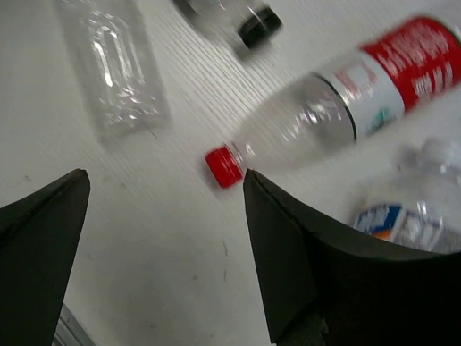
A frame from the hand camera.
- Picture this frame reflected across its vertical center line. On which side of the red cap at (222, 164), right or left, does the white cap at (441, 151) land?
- Left
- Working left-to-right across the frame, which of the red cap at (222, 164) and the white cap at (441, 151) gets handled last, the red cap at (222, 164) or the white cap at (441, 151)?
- The white cap
